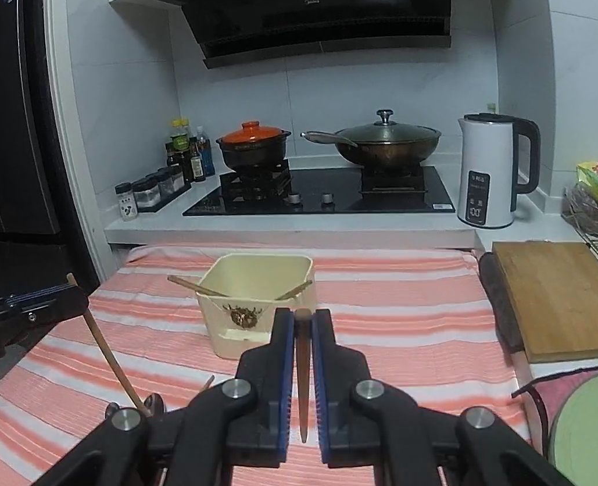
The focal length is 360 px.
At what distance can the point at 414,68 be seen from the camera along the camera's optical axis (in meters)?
1.096

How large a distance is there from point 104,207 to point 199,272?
17.67 inches

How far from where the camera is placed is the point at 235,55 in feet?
3.724

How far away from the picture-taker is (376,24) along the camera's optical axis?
3.176ft

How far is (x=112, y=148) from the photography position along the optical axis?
992mm

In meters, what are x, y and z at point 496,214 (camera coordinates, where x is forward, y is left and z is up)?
(0.690, -0.427, 0.057)

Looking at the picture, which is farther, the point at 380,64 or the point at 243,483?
the point at 380,64

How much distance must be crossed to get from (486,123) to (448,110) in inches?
22.50

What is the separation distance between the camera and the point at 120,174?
40.94 inches

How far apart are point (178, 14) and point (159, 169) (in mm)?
656

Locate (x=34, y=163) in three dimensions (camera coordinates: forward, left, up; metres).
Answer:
(0.882, 0.837, 0.239)

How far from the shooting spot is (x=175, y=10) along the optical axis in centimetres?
116.9

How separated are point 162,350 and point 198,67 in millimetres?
1146

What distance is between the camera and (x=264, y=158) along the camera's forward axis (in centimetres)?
105.5

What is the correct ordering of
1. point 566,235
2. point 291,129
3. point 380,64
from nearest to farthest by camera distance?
point 566,235 → point 380,64 → point 291,129

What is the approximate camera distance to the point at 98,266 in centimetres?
97.6

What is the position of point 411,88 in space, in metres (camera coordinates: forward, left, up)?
(1.131, -0.396, 0.539)

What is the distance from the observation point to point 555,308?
411 millimetres

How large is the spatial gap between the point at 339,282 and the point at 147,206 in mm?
696

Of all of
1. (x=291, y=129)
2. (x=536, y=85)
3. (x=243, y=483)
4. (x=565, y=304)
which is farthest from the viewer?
(x=291, y=129)

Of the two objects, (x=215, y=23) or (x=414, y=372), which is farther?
(x=215, y=23)

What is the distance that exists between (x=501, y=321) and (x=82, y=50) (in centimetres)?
121.3

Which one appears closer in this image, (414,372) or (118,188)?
(414,372)
